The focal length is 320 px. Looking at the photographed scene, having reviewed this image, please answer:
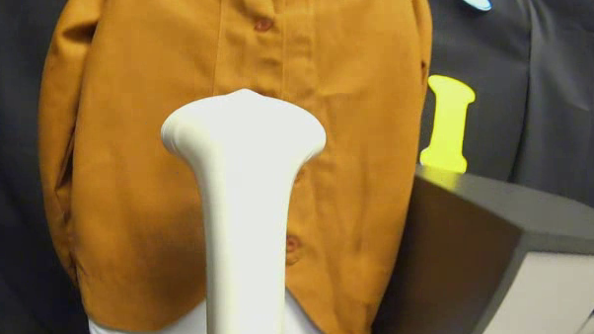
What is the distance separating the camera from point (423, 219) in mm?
295

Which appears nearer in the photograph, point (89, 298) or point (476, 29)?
point (89, 298)

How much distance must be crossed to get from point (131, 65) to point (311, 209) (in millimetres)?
243

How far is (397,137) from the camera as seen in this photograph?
32.3 centimetres

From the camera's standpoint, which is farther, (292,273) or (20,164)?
(20,164)

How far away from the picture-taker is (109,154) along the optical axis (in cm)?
27.3

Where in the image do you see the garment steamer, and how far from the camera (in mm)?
[244,251], 116 mm

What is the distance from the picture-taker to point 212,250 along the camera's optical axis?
0.118 m

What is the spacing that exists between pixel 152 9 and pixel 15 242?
785 millimetres

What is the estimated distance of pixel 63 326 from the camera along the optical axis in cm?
66.8

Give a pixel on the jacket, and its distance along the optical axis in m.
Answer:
(153, 67), 0.283 m

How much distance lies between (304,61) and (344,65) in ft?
0.138

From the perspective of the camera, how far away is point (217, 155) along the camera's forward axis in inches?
5.16

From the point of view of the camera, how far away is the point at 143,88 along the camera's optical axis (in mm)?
281

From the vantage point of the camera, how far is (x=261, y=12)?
0.304m

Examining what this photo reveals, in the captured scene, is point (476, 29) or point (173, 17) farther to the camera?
point (476, 29)

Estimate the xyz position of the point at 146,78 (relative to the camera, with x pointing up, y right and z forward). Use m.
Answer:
(0.105, -0.140, 0.282)

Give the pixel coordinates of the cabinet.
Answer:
(528, 291)

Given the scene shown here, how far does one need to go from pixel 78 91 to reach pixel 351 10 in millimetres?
306

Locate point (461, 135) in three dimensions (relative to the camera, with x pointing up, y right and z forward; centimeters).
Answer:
(12.0, 46.7, 83.6)
